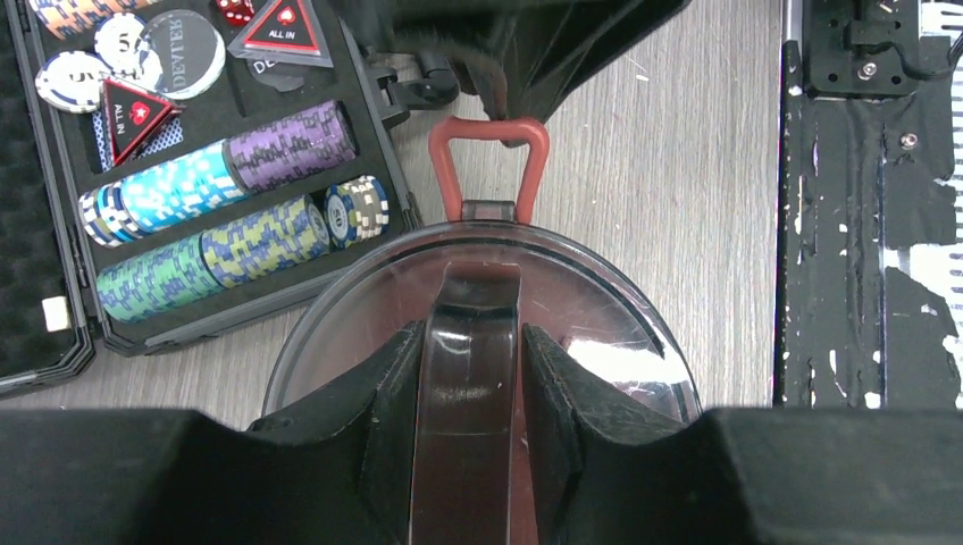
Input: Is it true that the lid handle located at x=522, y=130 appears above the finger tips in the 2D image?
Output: yes
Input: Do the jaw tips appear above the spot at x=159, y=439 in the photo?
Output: yes
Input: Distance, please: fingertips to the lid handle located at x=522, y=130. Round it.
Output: 6 cm
